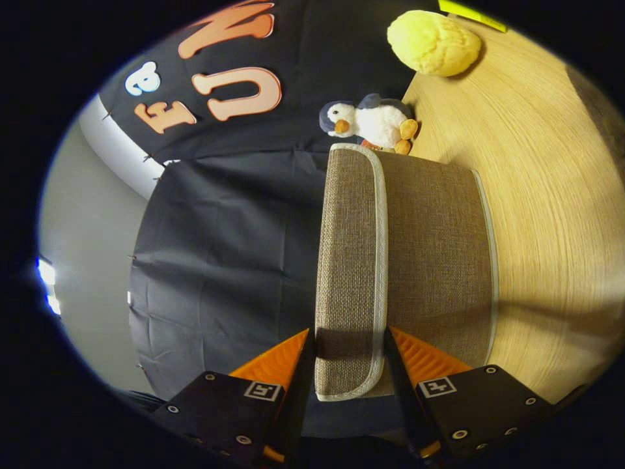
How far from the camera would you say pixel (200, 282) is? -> 91.5 cm
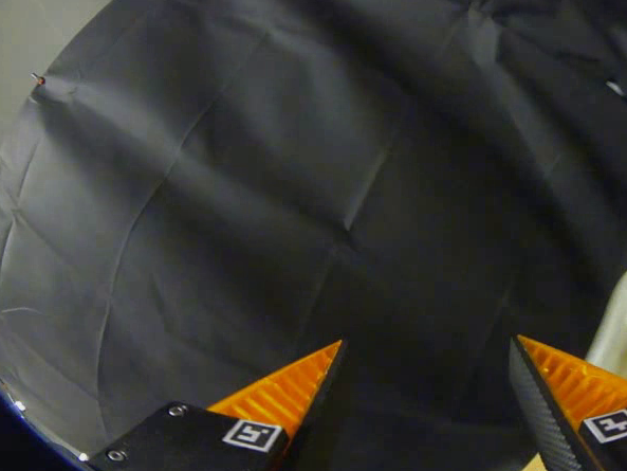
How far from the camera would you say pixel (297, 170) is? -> 70.0 cm
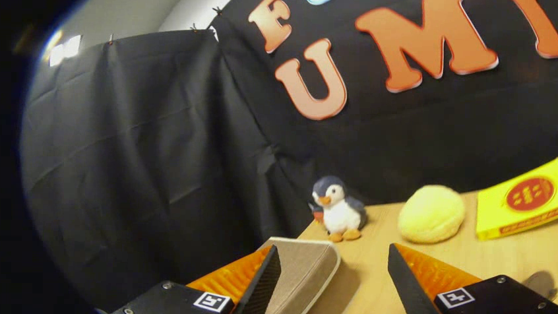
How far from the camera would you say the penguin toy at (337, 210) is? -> 61.4 cm
